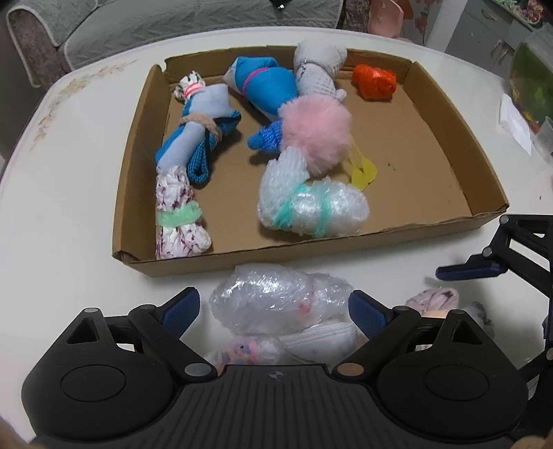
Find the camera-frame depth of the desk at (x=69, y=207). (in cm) 19 cm
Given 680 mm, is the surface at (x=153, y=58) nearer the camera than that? yes
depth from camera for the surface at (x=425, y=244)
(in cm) 20 cm
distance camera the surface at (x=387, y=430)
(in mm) 36 mm
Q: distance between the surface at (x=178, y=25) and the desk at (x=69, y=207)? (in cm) 87 cm
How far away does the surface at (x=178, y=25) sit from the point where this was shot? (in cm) 66 cm
